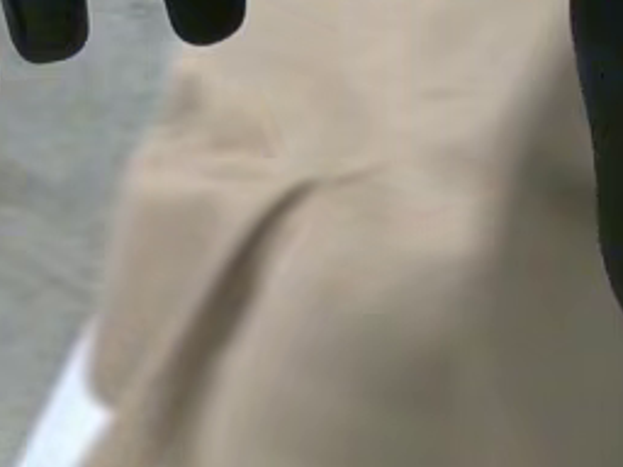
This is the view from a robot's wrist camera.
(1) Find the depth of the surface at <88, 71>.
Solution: Looks like 71.1 cm.
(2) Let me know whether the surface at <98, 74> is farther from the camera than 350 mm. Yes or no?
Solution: Yes
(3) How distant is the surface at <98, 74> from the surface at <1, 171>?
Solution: Best guess: 10.9 cm.
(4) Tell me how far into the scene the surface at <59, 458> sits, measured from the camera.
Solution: I'd estimate 56.4 cm.
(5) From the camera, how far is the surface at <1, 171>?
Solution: I'd estimate 66.6 cm.
